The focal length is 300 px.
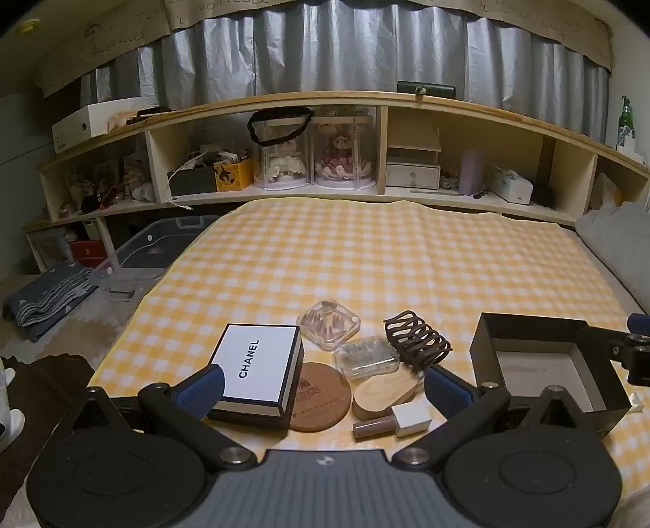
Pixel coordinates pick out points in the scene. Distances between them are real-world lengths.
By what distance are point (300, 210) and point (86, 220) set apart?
0.914 meters

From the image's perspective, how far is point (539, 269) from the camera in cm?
54.1

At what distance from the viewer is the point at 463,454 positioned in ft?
0.184

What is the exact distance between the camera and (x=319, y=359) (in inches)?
15.23

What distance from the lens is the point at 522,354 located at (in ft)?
1.231

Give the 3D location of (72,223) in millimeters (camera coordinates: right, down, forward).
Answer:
(-1093, -318, 955)

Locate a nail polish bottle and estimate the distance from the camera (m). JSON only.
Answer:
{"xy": [392, 423], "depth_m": 0.292}

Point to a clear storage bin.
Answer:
(150, 252)

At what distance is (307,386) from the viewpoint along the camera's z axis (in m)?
0.344

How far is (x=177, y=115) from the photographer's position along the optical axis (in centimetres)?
67.2

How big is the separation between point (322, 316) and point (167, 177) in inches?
30.29

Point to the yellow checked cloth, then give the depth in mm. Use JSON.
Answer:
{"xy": [345, 260], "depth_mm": 563}

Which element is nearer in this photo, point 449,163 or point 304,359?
point 304,359

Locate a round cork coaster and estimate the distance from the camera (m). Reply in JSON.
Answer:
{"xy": [320, 396], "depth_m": 0.332}

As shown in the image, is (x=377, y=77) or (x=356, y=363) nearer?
(x=356, y=363)

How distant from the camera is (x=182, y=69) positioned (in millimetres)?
819

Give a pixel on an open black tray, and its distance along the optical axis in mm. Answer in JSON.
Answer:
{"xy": [544, 366], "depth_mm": 352}

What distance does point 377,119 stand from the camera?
0.671 metres

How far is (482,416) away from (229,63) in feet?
3.938

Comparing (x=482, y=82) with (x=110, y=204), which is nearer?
(x=482, y=82)

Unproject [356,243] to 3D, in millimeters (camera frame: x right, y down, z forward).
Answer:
(67, -106, 609)

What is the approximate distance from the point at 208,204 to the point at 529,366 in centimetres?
90.9

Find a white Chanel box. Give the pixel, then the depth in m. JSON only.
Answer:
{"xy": [255, 366], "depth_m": 0.306}
